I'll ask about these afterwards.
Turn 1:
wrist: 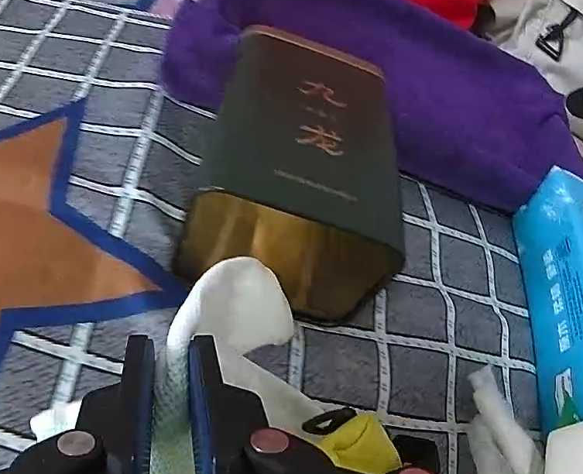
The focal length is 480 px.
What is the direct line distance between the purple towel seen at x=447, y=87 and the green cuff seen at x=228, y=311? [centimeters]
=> 33.5 centimeters
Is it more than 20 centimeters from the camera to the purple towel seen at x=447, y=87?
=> Yes
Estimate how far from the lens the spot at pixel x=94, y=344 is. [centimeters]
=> 16.3 centimeters
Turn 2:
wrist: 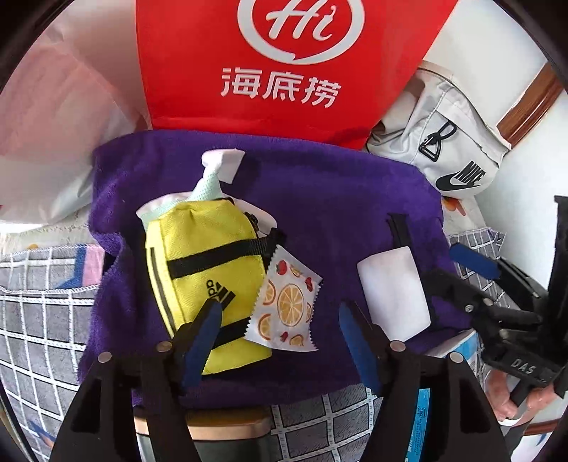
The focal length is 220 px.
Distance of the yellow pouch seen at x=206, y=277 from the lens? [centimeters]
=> 11.6 centimeters
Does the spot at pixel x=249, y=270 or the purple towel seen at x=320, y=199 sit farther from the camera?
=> The purple towel seen at x=320, y=199
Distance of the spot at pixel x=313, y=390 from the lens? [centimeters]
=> 12.5 centimeters
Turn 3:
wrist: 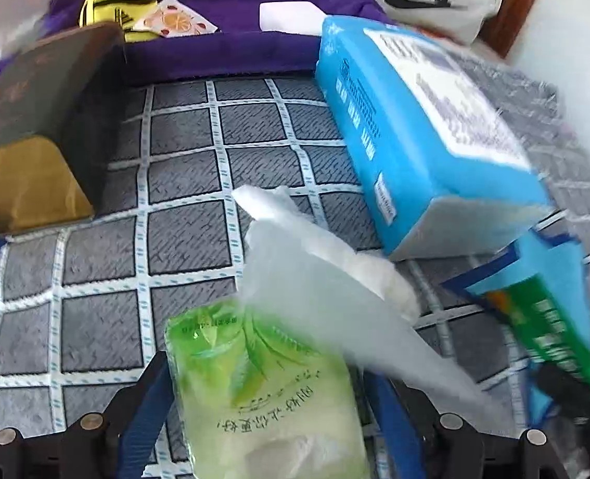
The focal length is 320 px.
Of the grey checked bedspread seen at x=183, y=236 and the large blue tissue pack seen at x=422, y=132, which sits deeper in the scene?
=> The grey checked bedspread
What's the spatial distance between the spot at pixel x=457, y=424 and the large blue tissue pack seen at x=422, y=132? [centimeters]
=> 10.7 centimeters
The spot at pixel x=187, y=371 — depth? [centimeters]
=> 9.4 centimeters
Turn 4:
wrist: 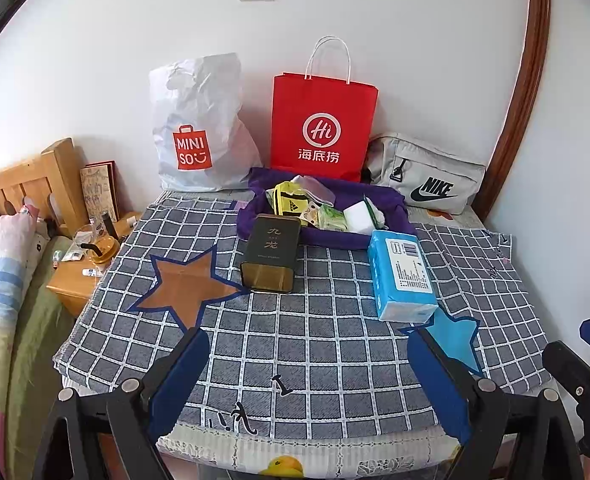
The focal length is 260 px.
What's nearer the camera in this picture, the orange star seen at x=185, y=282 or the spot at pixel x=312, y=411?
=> The spot at pixel x=312, y=411
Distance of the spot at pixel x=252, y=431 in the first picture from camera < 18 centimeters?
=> Yes
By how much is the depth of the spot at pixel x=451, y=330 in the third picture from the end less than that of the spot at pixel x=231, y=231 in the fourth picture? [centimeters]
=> 33.9 centimeters
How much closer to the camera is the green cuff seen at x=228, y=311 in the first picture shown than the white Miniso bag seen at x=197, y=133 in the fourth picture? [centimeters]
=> 33.2 centimeters
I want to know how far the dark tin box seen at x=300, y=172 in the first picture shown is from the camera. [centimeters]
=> 16.7 centimeters
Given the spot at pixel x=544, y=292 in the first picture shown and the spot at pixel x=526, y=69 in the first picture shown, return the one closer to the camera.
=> The spot at pixel x=544, y=292 in the first picture shown
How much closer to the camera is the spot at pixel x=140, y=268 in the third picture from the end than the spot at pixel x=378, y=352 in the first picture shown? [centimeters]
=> 7.9 centimeters
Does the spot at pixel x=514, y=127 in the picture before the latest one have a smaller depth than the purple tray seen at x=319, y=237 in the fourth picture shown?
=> Yes
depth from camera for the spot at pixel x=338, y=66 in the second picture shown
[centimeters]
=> 12.2 centimeters
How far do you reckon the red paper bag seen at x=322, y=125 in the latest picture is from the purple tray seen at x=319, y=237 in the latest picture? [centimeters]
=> 26.5 centimeters
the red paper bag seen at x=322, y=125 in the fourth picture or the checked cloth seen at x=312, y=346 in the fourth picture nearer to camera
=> The checked cloth
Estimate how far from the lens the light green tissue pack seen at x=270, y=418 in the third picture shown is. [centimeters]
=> 8.9 centimeters
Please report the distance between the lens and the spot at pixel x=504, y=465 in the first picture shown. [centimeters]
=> 18.5 centimeters
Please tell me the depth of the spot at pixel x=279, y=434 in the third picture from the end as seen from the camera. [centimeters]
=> 12.7 centimeters
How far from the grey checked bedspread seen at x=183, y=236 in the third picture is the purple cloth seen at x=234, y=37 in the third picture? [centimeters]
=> 14.3 centimeters
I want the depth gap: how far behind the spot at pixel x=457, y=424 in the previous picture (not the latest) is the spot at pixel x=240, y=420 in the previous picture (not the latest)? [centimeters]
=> 2.0 centimeters
